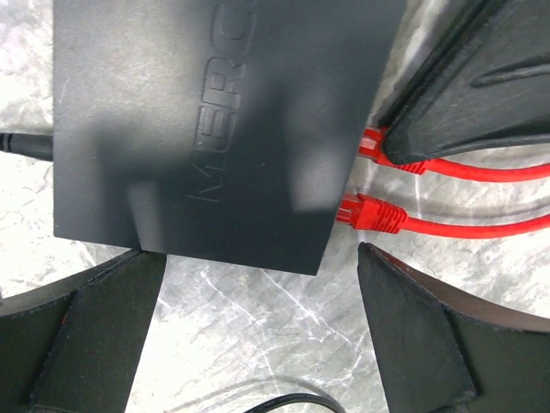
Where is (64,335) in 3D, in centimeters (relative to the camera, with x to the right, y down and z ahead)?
(-5.0, 3.0, 7.9)

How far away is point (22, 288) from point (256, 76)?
5.63 inches

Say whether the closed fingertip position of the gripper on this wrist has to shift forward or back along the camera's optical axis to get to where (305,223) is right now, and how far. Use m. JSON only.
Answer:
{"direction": "back", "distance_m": 0.026}

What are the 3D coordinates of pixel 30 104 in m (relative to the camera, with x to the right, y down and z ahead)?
(-0.090, -0.039, 0.123)

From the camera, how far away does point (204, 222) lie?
0.402 ft

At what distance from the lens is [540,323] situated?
65mm

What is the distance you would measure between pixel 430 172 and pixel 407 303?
0.277 ft

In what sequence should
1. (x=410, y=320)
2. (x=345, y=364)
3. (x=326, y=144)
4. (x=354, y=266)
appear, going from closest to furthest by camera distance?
(x=410, y=320) < (x=326, y=144) < (x=354, y=266) < (x=345, y=364)

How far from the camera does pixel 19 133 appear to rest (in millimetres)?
124

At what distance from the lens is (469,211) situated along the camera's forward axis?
0.550 feet

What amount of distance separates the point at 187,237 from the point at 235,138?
0.04 metres

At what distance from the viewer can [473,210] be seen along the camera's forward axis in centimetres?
16.8

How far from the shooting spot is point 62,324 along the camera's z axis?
0.258ft

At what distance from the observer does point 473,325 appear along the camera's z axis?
2.47 inches

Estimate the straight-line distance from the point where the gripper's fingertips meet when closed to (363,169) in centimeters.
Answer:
5.8

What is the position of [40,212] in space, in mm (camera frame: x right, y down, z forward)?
(-98, 2, 140)

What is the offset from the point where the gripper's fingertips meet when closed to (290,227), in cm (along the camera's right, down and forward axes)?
(1.2, -1.1, -2.6)

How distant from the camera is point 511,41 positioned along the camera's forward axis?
9.6 cm

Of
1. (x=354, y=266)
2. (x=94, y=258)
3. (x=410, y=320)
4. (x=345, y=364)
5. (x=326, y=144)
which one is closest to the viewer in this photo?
(x=410, y=320)

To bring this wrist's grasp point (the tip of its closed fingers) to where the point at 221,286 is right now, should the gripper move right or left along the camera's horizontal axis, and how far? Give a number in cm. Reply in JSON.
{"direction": "left", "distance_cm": 2.0}

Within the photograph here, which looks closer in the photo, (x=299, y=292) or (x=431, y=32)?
(x=431, y=32)

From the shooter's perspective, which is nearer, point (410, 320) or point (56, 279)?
point (410, 320)

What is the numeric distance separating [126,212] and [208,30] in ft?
0.22

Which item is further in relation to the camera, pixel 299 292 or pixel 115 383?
pixel 299 292

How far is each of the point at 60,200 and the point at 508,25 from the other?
149 millimetres

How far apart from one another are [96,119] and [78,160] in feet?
0.05

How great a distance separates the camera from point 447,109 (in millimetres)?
111
